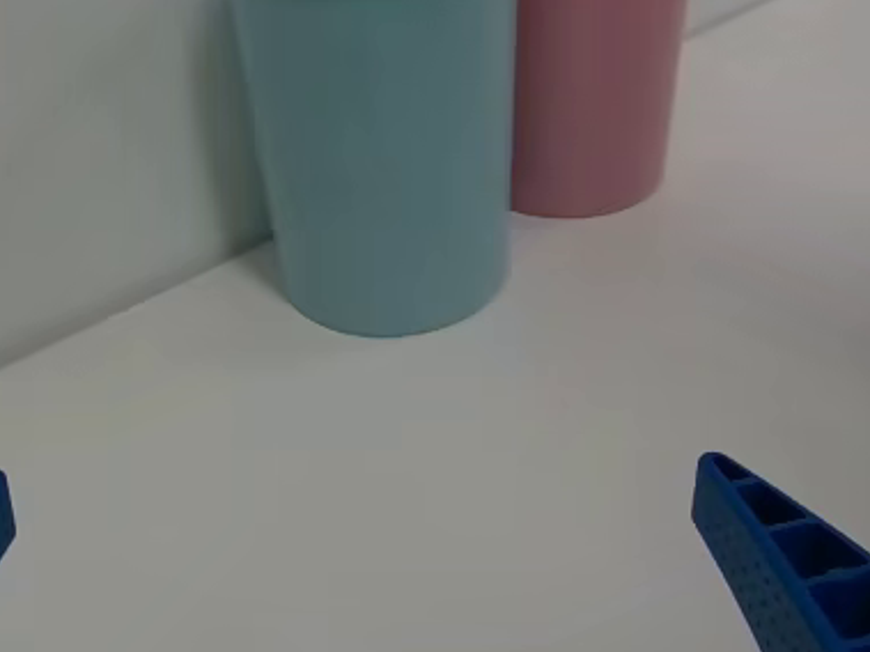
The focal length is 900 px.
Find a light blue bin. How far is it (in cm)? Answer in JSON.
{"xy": [379, 115], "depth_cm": 46.0}
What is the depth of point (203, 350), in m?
0.55
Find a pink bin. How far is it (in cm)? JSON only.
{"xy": [588, 30], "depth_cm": 55.0}
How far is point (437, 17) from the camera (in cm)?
43.5
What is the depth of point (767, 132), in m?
0.71
